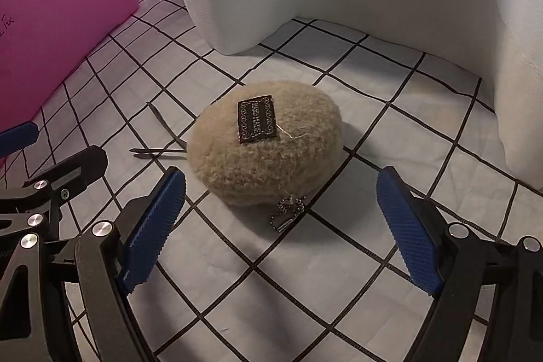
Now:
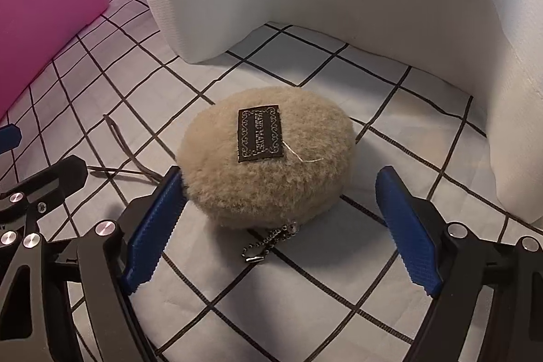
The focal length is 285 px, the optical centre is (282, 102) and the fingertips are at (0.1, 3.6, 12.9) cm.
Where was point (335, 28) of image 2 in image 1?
[356, 21]
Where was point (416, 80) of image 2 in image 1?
[430, 64]
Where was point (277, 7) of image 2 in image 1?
[303, 4]
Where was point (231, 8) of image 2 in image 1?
[263, 4]
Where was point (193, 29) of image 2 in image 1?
[229, 25]
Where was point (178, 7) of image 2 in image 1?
[215, 4]
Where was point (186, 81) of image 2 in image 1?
[224, 71]
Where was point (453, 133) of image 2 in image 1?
[465, 109]
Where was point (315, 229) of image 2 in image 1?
[338, 188]
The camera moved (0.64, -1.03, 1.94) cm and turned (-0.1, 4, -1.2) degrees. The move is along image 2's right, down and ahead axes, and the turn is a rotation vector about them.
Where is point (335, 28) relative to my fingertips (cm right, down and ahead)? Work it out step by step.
Match in image 1: (356, 21)
Lens distortion: small
With the camera's turn undone = (356, 21) rotated by (0.1, -4, 1.2) degrees = (337, 23)
Disparity in y = 23 - 28 = -5 px, too small to triangulate
Depth: about 18.8 cm
Right of the camera: about 3.6 cm
Down from the camera: about -5.1 cm
From the fingertips = (right, down, depth) - fingertips = (3.6, -5.1, 18.8) - (0.1, 3.6, 12.9) = (3.5, -8.7, 5.9) cm
Between the fingers? no
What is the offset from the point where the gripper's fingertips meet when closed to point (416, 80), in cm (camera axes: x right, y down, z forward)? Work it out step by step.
Match in image 1: (430, 64)
Lens distortion: too large to triangulate
Depth: about 15.9 cm
Right of the camera: about 8.1 cm
Down from the camera: about -1.4 cm
From the fingertips = (right, down, depth) - fingertips = (8.1, -1.4, 15.9) - (0.1, 3.6, 12.9) = (8.0, -5.0, 3.0) cm
Between the fingers? no
